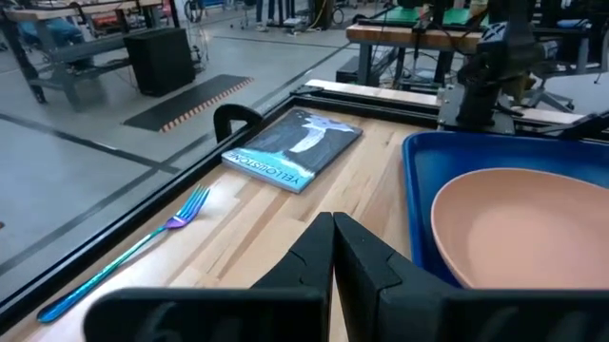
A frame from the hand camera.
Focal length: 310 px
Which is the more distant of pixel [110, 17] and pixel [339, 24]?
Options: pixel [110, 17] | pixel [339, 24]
pixel [339, 24]
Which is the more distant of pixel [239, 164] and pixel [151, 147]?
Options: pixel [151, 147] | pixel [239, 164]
pixel [151, 147]
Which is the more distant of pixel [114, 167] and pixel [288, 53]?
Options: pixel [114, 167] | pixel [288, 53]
pixel [288, 53]
